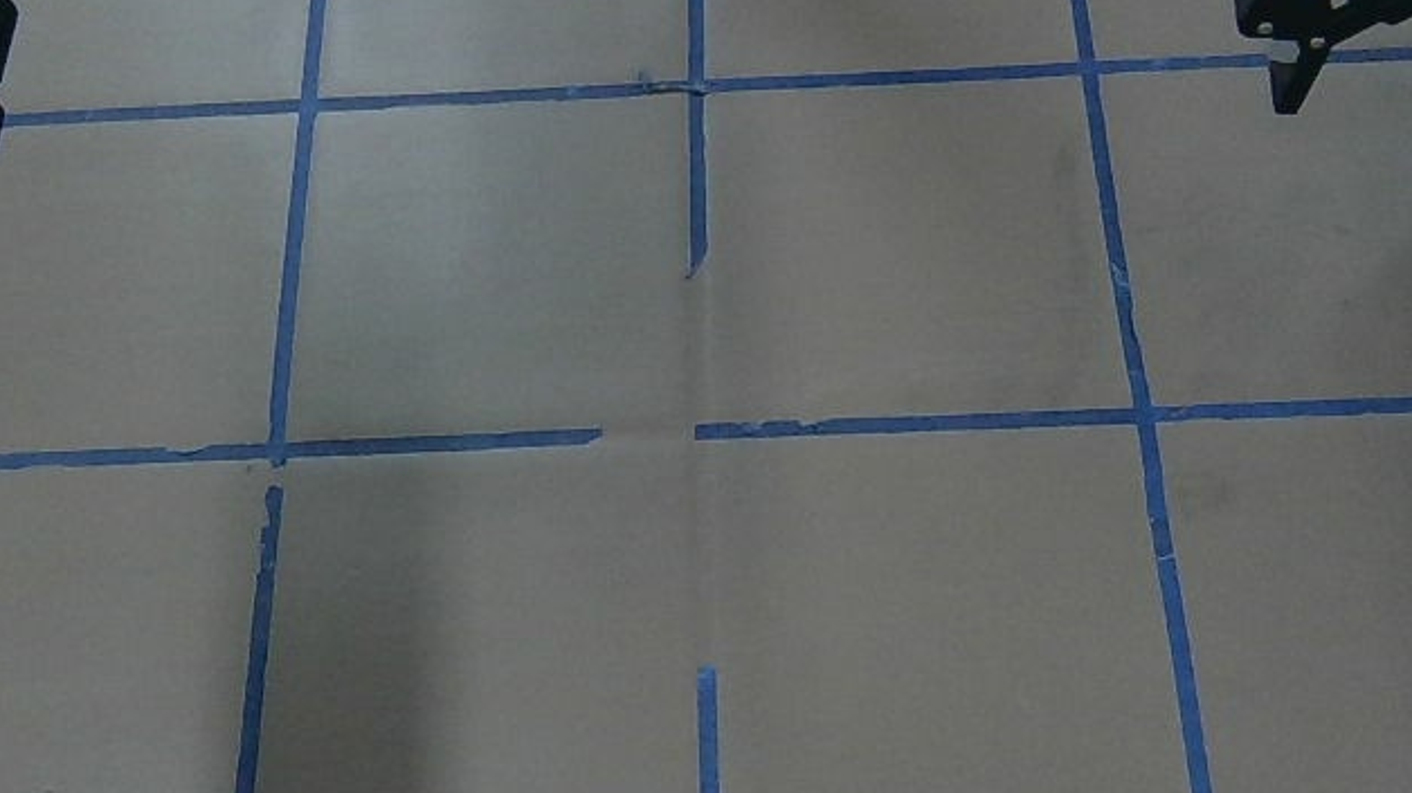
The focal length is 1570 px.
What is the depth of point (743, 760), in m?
0.80
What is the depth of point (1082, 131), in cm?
95.1
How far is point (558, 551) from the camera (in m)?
0.86
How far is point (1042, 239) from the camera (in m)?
0.92
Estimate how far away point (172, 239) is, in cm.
95.5
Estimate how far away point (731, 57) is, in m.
0.99
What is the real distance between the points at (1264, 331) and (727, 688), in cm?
37.0
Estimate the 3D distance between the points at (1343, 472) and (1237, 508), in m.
0.06
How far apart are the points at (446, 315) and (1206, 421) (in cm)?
43.6
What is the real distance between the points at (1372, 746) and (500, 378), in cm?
50.4
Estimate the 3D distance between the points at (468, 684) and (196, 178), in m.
0.38
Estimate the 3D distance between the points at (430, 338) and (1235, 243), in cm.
47.1
